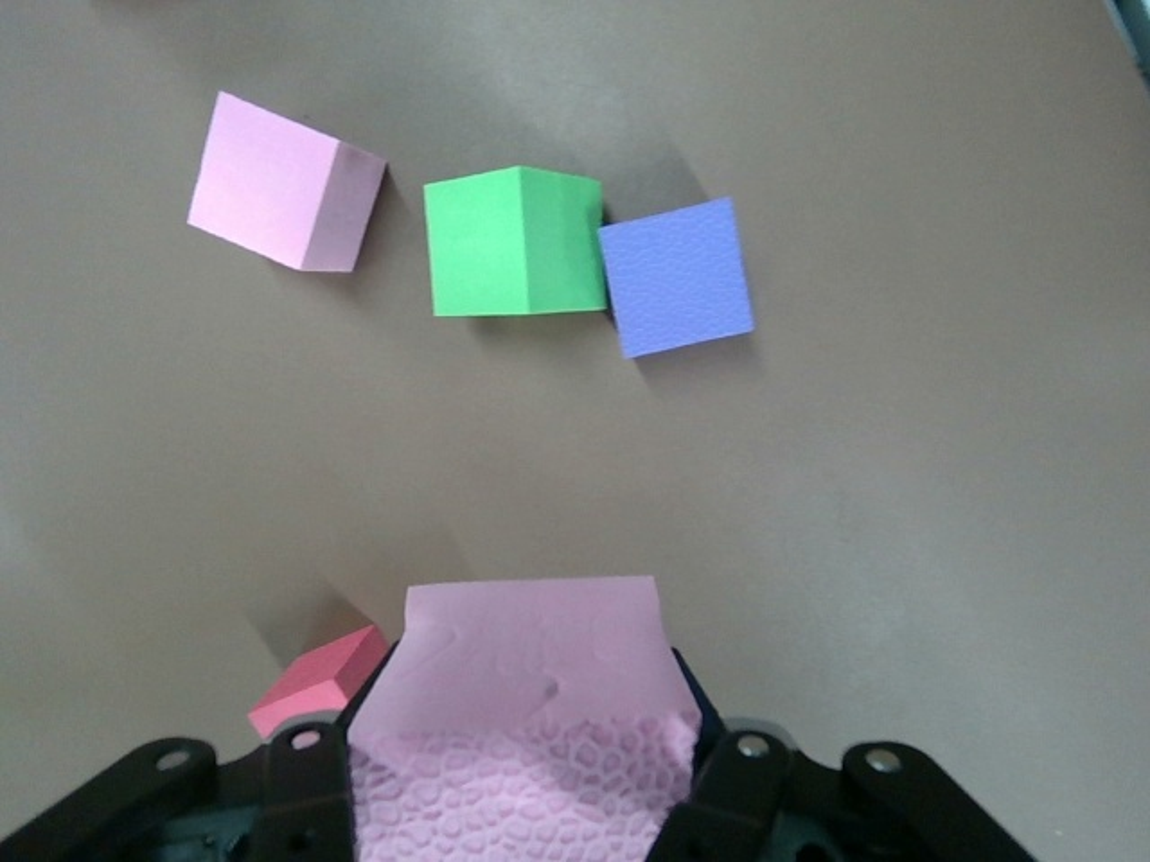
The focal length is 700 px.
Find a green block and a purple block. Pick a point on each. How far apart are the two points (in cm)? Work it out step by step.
Green block: at (513, 232), depth ≈ 29.8 cm
Purple block: at (676, 279), depth ≈ 31.3 cm
Offset across the image ≈ 7.4 cm
Depth offset = 31.3 - 29.8 = 1.5 cm
Distance = √(offset across the image² + depth offset²) = √(7.4² + 1.5²) = 7.6 cm
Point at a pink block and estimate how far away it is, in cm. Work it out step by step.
Location: (284, 189)
Opposite edges: (256, 253), (307, 128)
Apparent span = √((307 - 256)² + (253 - 128)²) = 135 px
True span ≈ 6.2 cm
Distance = focal length × true span / apparent span = 700 × 6.2 / 135 = 32.1 cm
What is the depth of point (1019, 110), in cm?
33.8
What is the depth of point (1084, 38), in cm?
32.9
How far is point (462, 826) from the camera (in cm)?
11.9
